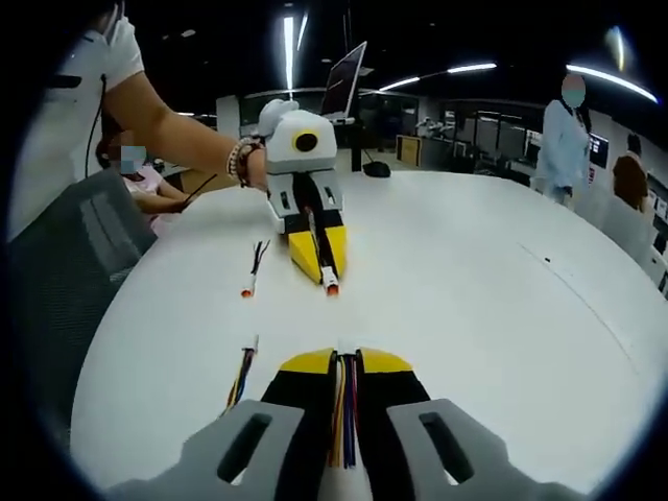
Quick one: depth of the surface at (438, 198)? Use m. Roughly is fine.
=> Roughly 0.41 m from the viewpoint.
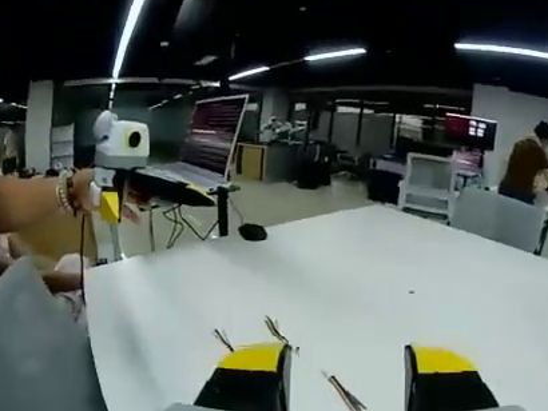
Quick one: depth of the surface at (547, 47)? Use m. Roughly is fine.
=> Roughly 1.88 m from the viewpoint.
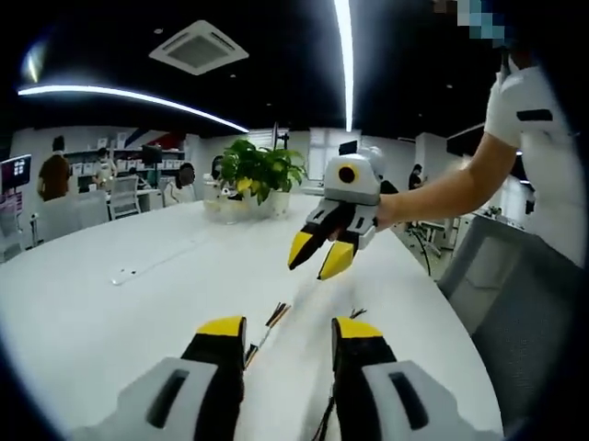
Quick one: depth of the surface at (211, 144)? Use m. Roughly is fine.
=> Roughly 6.02 m from the viewpoint.
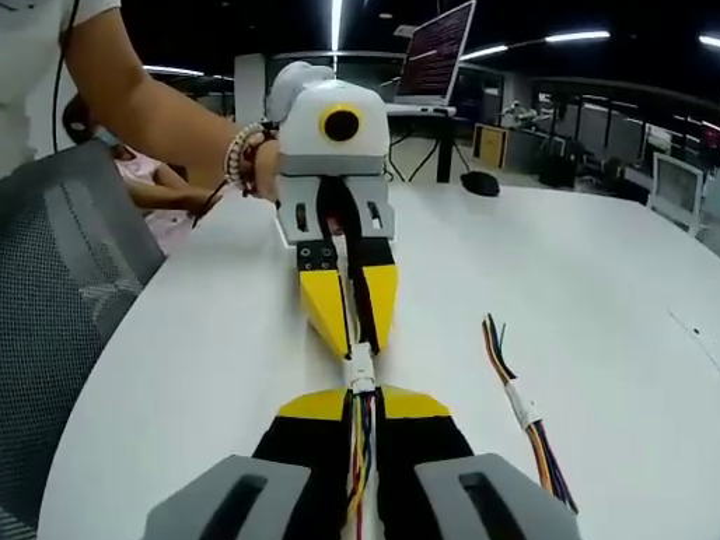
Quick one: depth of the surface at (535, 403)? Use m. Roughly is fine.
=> Roughly 0.14 m from the viewpoint.
